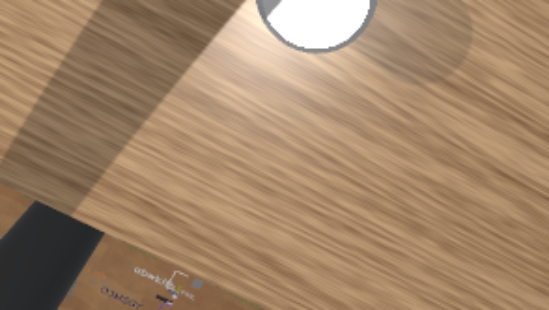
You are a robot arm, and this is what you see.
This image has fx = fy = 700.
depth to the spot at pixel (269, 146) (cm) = 54
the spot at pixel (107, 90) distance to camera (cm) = 54
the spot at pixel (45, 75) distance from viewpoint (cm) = 54
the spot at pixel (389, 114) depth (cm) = 52
